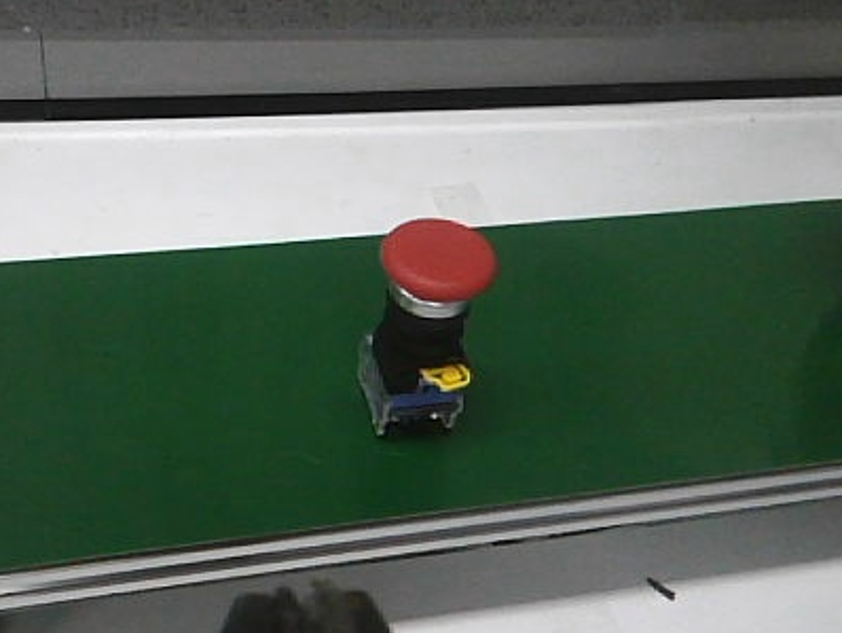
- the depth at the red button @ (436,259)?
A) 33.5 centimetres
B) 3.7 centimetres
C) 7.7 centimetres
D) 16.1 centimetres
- A) 33.5 centimetres
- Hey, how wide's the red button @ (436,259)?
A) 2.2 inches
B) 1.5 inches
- B) 1.5 inches
